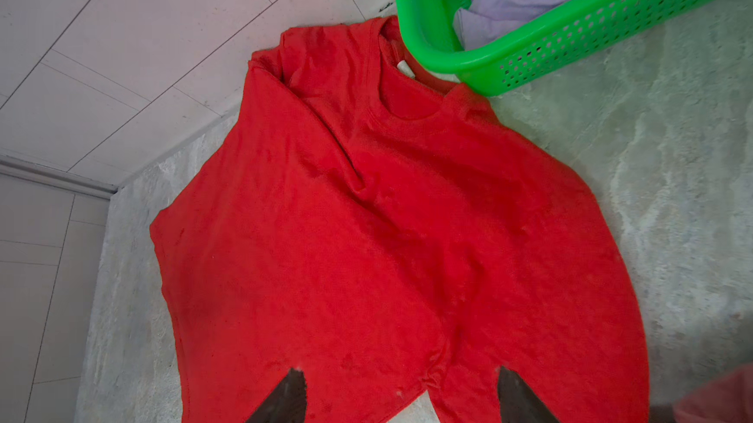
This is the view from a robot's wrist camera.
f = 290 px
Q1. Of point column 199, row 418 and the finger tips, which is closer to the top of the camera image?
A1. the finger tips

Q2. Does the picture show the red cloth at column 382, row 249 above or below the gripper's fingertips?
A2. above

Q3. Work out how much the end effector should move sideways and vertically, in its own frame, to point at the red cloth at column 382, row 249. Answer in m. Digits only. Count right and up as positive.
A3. [-0.018, -0.084]

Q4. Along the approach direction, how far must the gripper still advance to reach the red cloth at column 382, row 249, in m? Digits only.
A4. 0.207

